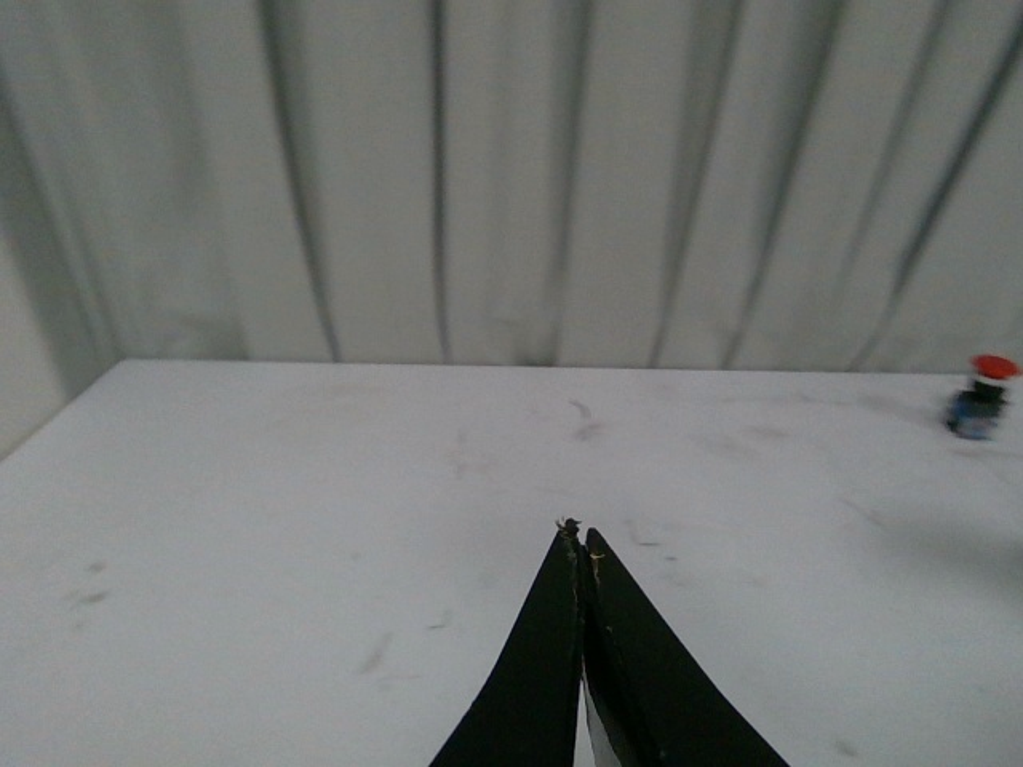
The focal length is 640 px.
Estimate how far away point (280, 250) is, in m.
0.62
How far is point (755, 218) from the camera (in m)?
0.60
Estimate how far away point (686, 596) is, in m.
0.43
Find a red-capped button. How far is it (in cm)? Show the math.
Position in the image: (983, 392)
Endpoints: (962, 439), (998, 356)
Span in pixels = √((998 − 962)² + (439 − 356)²) = 90 px
Actual span ≈ 8.2 cm
Depth = focal length × actual span / span in pixels = 640 × 8.2 / 90 = 58.3 cm
